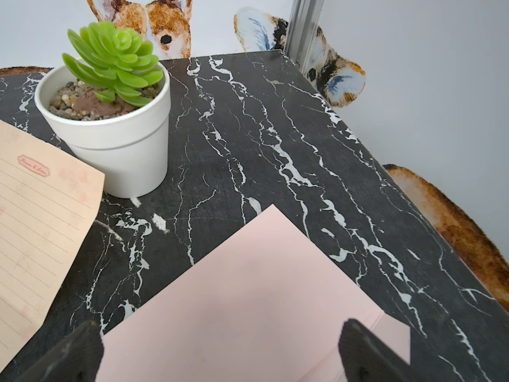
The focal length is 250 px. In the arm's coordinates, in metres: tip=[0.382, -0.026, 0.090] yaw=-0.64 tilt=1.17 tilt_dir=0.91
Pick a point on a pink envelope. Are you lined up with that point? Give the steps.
Pink envelope: at (230, 340)
Going straight down, the gripper lands at: (218, 364)
Offset right in the picture: about 0.007 m
Offset up in the picture: about 0.012 m
Picture right, in the arm's axes = (cos(yaw), sin(yaw)) = (cos(-0.64), sin(-0.64)) = (0.802, -0.597)
Picture up, in the arm's axes = (-sin(yaw), cos(yaw)) = (0.597, 0.802)
Move = offset right * picture right + offset up * picture up = 0.007 * (0.802, -0.597) + 0.012 * (0.597, 0.802) = (0.013, 0.005) m
Goal = tip + move = (0.382, -0.026) + (0.013, 0.005) = (0.395, -0.021) m
Distance to move = sqrt(0.013^2 + 0.005^2) = 0.014 m
Lined up (within 0.02 m)? 0.014 < 0.02, so yes
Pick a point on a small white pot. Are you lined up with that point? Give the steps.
Small white pot: at (122, 144)
Going straight down, the gripper lands at: (218, 364)
Offset right in the picture: about -0.069 m
Offset up in the picture: about 0.107 m
Picture right, in the arm's axes = (cos(yaw), sin(yaw)) = (cos(-0.64), sin(-0.64)) = (0.802, -0.597)
Picture up, in the arm's axes = (-sin(yaw), cos(yaw)) = (0.597, 0.802)
Move = offset right * picture right + offset up * picture up = -0.069 * (0.802, -0.597) + 0.107 * (0.597, 0.802) = (0.009, 0.127) m
Goal = tip + move = (0.382, -0.026) + (0.009, 0.127) = (0.391, 0.101) m
Distance to move = sqrt(0.009^2 + 0.127^2) = 0.127 m
Lined up (within 0.02 m)? 0.127 >= 0.02, so no
